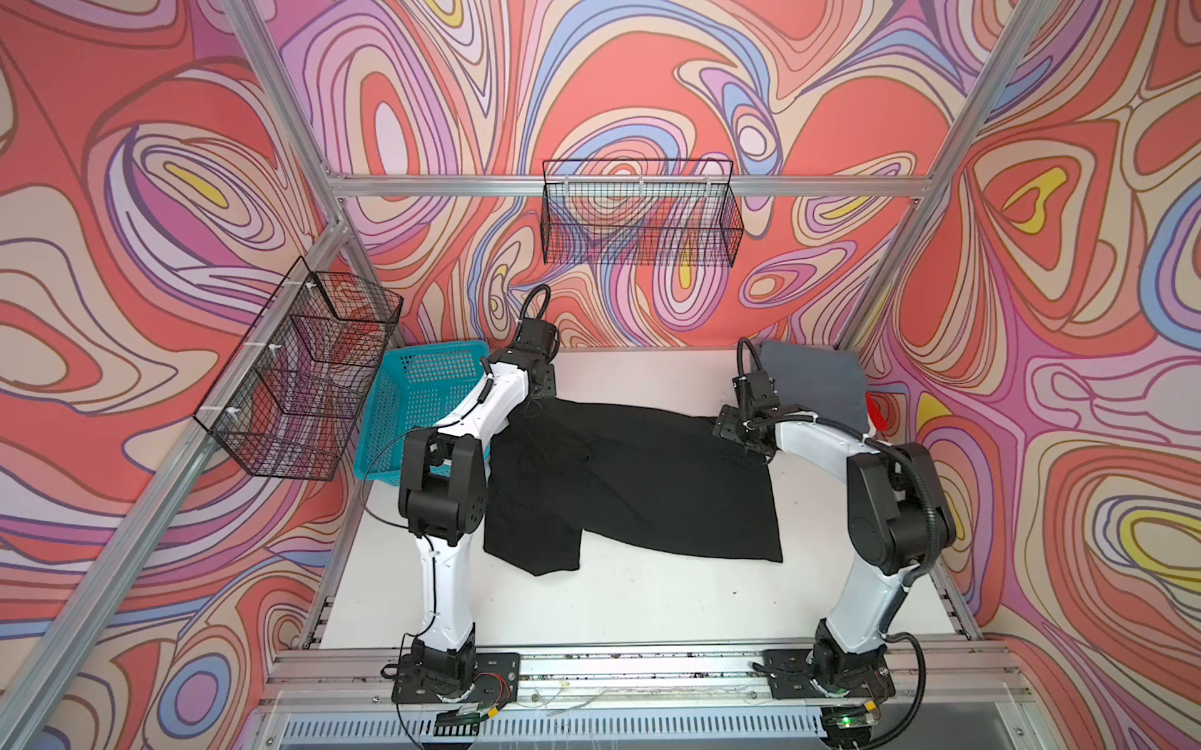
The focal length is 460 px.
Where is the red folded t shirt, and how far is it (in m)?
(880, 422), 1.058 m
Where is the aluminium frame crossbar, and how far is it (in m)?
(340, 187), 0.911 m
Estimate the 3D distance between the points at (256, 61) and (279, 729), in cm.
106.1
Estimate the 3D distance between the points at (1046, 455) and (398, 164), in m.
1.23
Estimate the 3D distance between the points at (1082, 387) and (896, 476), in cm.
34.6
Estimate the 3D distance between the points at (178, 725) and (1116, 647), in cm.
122.7
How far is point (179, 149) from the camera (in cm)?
61.6
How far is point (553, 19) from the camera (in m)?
0.76
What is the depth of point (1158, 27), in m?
0.56
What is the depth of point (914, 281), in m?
1.03
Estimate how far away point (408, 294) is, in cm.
113.1
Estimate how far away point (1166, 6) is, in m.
0.56
